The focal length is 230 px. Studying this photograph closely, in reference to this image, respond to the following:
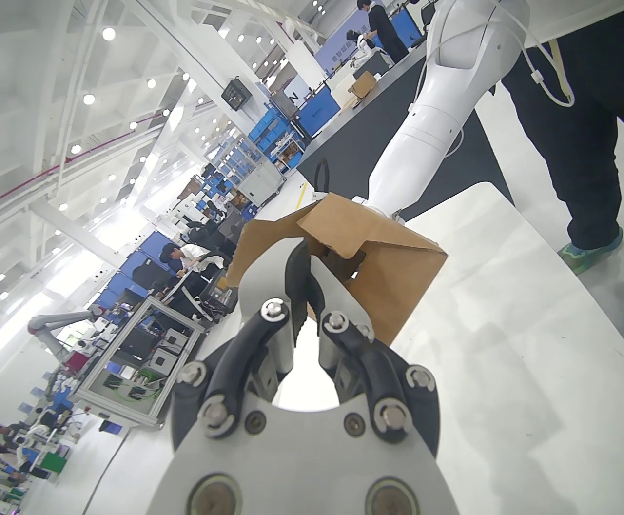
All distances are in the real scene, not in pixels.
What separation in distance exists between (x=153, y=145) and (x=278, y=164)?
12.593 feet

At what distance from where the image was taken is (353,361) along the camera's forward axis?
0.248ft

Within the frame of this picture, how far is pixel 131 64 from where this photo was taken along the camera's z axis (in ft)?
15.778

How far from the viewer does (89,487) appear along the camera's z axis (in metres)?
2.627

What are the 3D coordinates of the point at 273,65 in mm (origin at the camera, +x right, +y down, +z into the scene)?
(-859, -5378, 6172)

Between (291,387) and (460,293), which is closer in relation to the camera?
(460,293)

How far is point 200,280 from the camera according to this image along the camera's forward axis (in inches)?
126.91

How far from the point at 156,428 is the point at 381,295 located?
3309 millimetres

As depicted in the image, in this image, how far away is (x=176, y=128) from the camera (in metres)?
6.328

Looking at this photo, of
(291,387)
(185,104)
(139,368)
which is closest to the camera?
(291,387)

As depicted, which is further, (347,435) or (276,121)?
(276,121)

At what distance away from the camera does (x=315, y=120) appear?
5712 mm

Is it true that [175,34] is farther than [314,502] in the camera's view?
Yes

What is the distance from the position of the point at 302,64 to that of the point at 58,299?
805.6 cm

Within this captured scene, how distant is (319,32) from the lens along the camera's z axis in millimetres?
6128

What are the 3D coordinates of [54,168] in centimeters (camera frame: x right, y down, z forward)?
(-558.7, -204.5, 475.5)

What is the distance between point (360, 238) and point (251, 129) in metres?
6.568

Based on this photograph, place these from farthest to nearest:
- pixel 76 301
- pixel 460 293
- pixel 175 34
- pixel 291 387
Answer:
pixel 76 301
pixel 175 34
pixel 291 387
pixel 460 293

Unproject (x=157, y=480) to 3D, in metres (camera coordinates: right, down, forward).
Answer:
(-1.233, 1.839, 1.783)

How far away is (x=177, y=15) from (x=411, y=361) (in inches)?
274.50

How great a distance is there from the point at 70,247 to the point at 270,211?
5.034 meters

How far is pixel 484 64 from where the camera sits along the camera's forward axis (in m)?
0.285

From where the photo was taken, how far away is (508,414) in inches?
10.36
